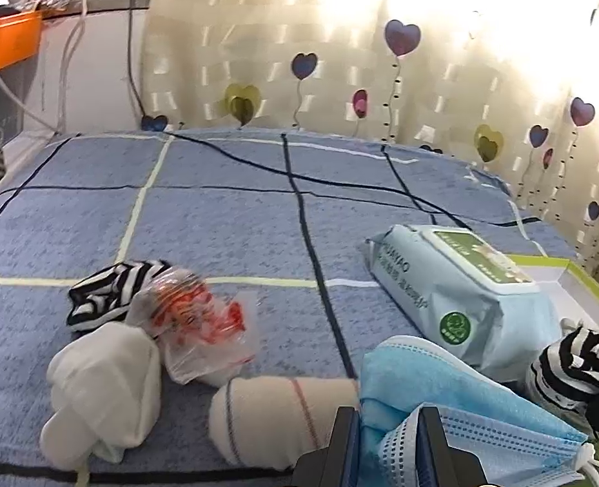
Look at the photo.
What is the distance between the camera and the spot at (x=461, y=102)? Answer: Approx. 643 mm.
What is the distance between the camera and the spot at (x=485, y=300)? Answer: Approx. 243 mm.
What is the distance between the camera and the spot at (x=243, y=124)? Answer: Approx. 624 mm.
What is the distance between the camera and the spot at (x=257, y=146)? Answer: Approx. 564 mm.
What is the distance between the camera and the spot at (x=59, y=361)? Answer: Approx. 171 mm.
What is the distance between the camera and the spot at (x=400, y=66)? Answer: Approx. 632 mm.
